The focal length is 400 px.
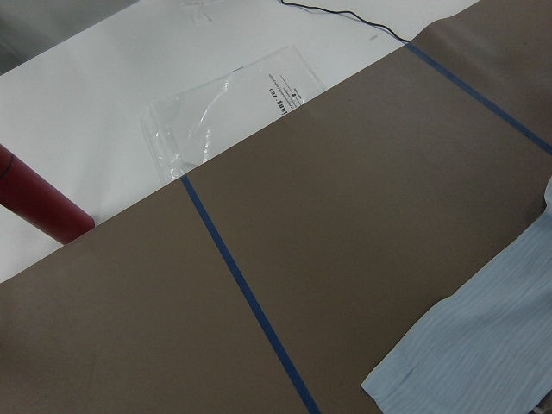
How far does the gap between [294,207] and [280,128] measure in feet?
0.453

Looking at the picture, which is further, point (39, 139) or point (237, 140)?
point (39, 139)

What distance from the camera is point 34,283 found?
0.537m

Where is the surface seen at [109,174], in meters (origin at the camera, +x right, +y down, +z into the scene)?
(-0.312, -0.065, 0.752)

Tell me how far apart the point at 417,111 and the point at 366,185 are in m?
0.137

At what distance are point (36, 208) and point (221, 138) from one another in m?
0.320

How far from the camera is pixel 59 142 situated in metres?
0.826

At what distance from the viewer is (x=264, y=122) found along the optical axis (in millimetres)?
736

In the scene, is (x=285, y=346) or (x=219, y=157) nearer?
(x=285, y=346)

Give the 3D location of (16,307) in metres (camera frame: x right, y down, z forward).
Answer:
(-0.340, 0.129, 0.523)

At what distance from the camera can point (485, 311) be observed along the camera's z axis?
40.9 centimetres

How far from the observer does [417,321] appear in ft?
1.372

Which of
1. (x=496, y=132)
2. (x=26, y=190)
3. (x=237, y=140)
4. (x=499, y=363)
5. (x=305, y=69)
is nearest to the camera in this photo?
(x=499, y=363)

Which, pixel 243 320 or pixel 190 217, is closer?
pixel 243 320

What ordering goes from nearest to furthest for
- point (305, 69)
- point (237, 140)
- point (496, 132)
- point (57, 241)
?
point (496, 132)
point (57, 241)
point (237, 140)
point (305, 69)

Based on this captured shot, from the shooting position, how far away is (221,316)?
1.520ft

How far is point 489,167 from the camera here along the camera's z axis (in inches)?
19.31

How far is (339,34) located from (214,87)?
0.278m

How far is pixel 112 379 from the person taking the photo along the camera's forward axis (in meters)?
0.452

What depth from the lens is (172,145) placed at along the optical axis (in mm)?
755

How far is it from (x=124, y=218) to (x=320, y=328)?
31.1cm

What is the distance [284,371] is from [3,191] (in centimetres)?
43.2

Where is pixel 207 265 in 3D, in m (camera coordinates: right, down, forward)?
(-0.086, 0.070, 0.500)
